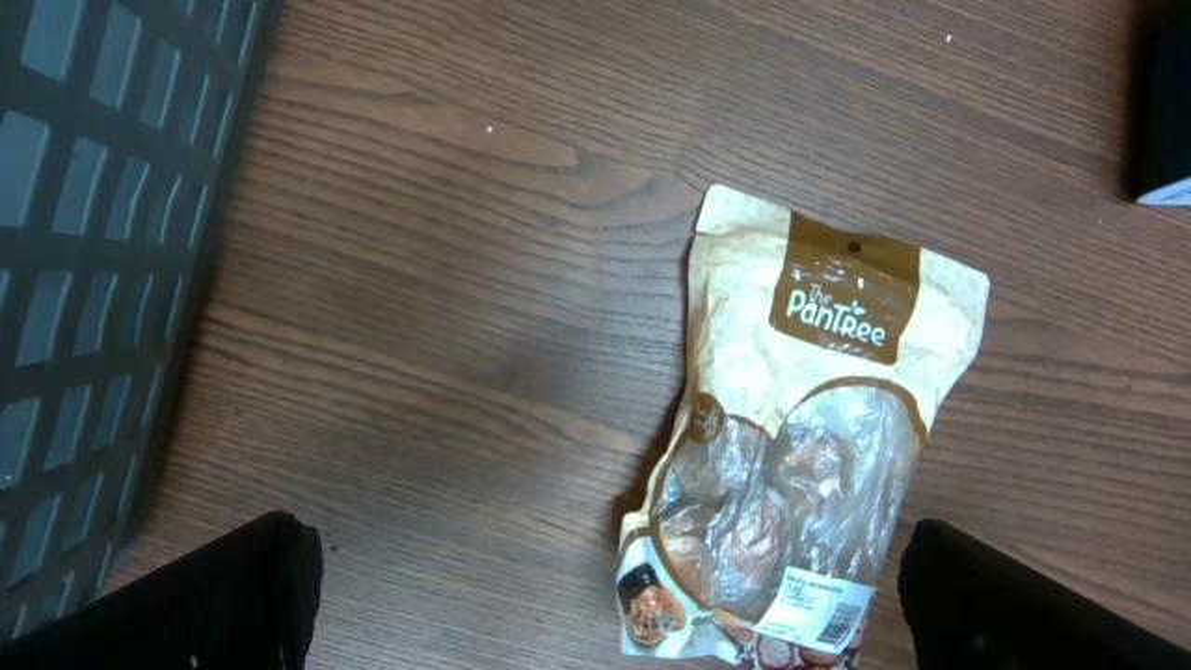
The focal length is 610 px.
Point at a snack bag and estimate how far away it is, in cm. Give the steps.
Location: (838, 315)
Opposite edges: (675, 420), (908, 477)
Size in pixels = √((908 - 675)² + (477 - 420)²) = 240 px
Actual size ≈ 11.6 cm
Depth = focal length · actual size / size in pixels = 610 · 11.6 / 240 = 29.5 cm
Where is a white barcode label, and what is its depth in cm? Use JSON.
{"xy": [812, 616], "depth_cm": 28.0}
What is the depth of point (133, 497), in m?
0.25
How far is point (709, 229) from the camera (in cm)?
29.6
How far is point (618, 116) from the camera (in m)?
0.29
